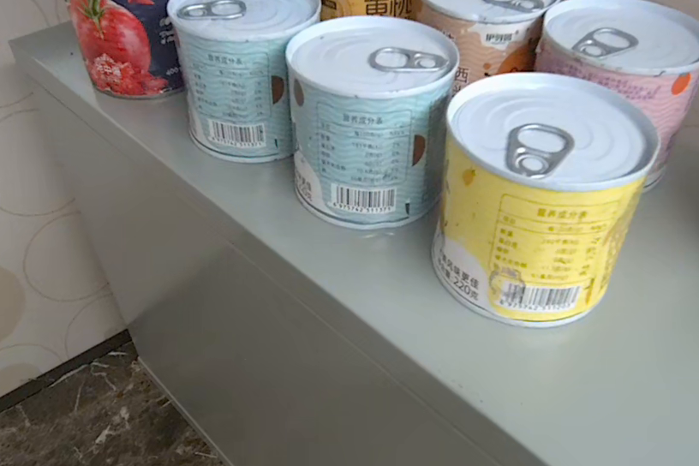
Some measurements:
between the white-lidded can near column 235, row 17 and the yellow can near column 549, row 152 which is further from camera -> The white-lidded can is further.
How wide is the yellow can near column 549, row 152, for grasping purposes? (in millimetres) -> It measures about 67 millimetres.
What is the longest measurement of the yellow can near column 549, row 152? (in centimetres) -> It measures roughly 9.5 centimetres.
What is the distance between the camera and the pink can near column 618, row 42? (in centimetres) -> It's about 26.2 centimetres away.
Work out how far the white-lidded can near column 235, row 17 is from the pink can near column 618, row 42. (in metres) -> Just about 0.180 metres.
